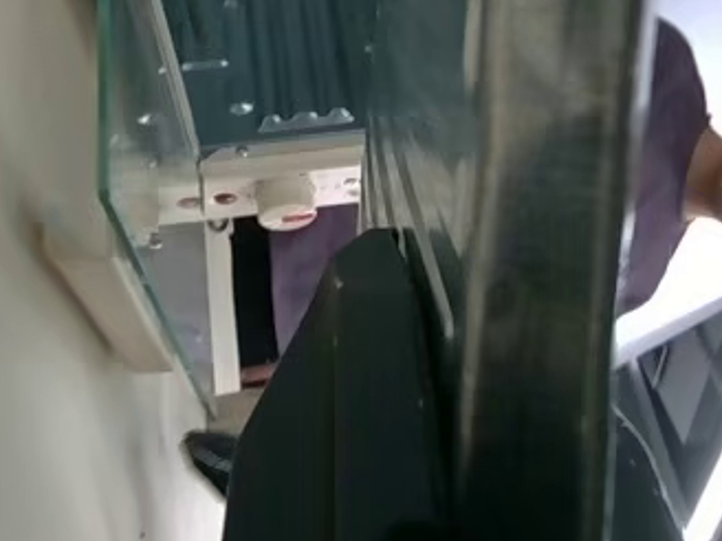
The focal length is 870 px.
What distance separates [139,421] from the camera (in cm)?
35.3

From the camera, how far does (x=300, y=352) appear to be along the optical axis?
7.1 cm

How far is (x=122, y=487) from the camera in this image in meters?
0.320

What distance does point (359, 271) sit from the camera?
7.9 centimetres
